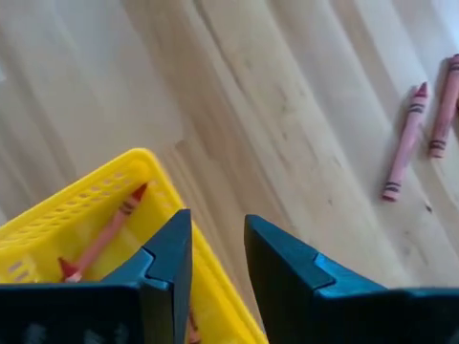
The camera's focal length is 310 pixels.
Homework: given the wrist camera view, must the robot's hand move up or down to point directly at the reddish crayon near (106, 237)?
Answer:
Down
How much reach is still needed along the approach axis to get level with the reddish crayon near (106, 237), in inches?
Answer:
2.9 inches
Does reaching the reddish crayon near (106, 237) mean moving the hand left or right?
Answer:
Left
